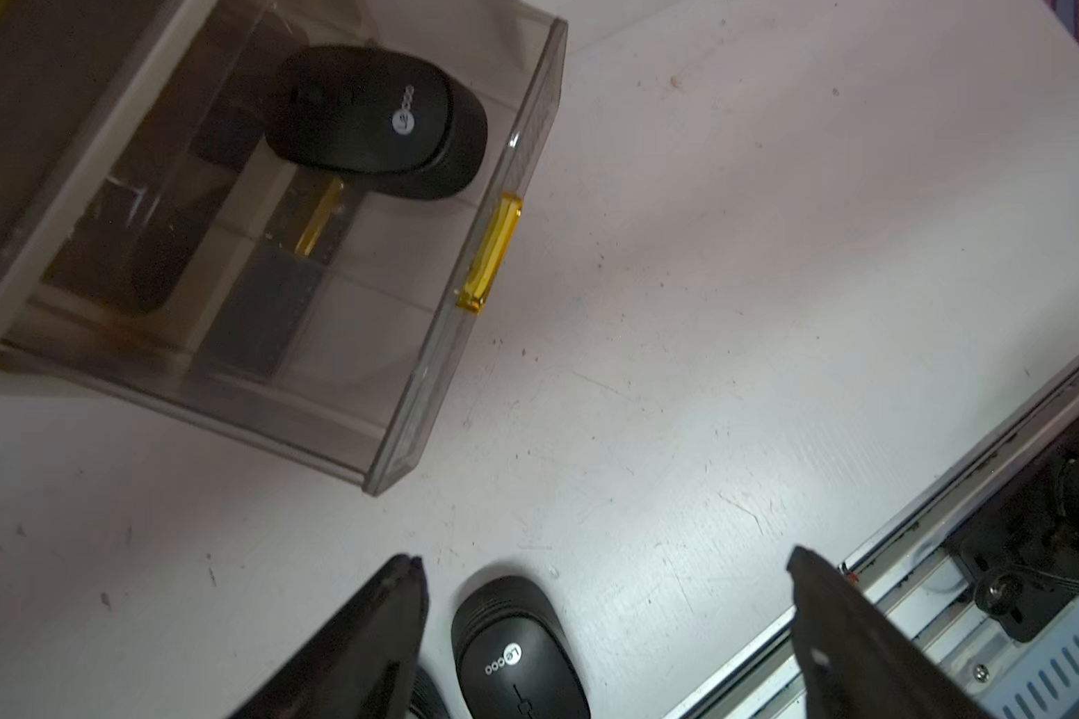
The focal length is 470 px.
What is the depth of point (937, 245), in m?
0.349
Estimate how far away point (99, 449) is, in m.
0.276
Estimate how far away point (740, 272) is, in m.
0.333
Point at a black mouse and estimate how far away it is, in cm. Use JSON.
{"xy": [518, 676], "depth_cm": 25.7}
